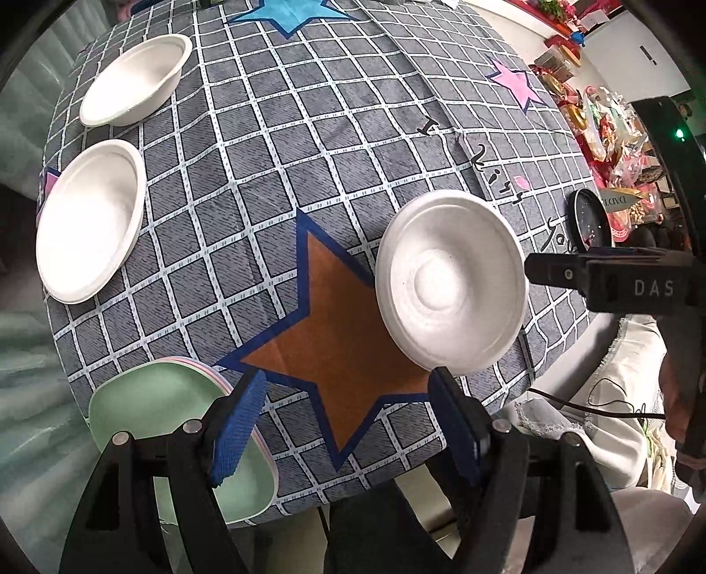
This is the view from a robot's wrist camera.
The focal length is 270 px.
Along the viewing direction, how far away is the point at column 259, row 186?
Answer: Close to 18.7cm.
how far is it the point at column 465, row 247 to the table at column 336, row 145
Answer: Roughly 13.2cm in a straight line.
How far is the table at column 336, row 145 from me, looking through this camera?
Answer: About 19.9cm from the camera.
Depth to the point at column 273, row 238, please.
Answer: I'd say 18.9cm.
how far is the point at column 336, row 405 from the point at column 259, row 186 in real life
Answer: It comes to 17.7cm.
